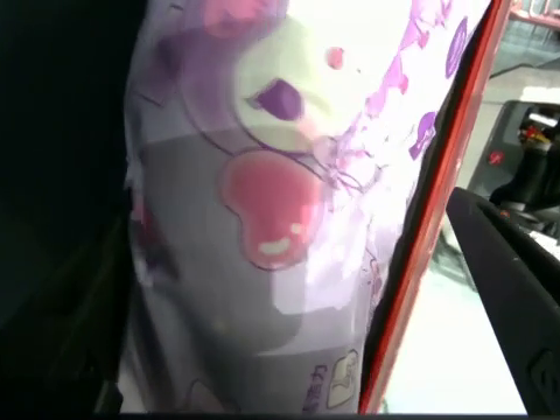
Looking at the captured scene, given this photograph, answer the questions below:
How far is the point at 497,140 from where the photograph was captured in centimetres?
84.1

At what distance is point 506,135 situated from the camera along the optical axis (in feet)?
2.745

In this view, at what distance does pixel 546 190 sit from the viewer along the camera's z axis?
80.9 cm

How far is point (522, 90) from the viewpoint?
833 millimetres

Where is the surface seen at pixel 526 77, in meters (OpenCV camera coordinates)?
(0.534, -0.286, 0.837)

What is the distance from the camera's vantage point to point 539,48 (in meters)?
0.886

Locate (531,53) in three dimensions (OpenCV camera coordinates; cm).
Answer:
(57.3, -35.8, 88.4)

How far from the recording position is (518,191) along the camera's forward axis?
2.710 feet

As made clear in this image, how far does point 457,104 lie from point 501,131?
78.4 cm

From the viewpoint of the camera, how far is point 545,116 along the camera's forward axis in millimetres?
837

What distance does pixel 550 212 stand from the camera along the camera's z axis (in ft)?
2.625

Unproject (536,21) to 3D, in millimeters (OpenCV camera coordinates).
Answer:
(570, -419, 864)

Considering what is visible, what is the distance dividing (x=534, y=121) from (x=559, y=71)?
0.109m

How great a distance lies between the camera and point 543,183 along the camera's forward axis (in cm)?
81.4
